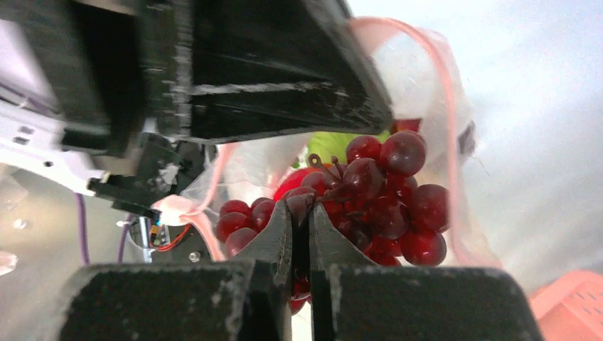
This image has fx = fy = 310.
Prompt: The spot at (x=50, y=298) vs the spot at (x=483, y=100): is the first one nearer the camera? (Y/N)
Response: N

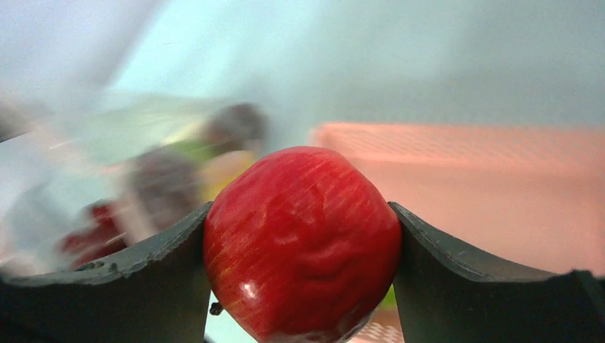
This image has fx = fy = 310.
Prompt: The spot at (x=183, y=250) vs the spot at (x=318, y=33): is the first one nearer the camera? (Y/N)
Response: Y

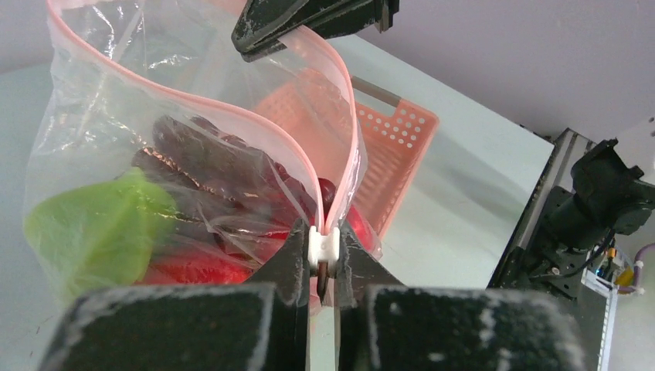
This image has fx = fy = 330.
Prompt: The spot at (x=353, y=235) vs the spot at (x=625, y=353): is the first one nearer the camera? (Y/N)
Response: Y

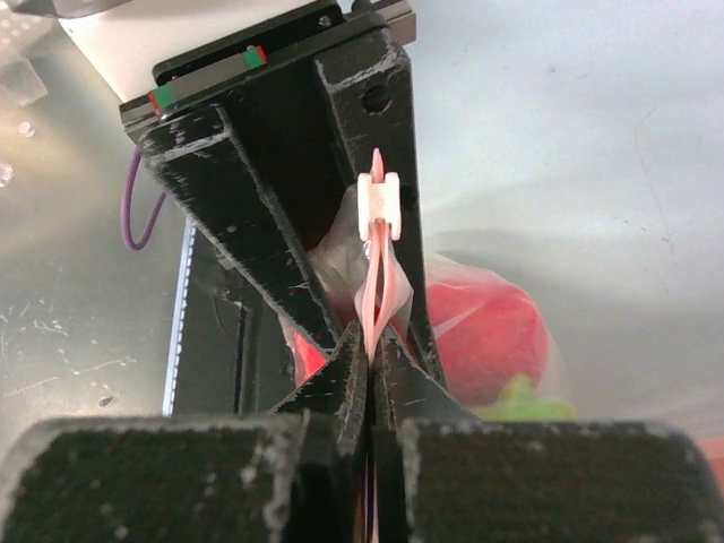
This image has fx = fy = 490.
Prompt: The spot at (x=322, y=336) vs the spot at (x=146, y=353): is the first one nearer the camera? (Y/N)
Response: Y

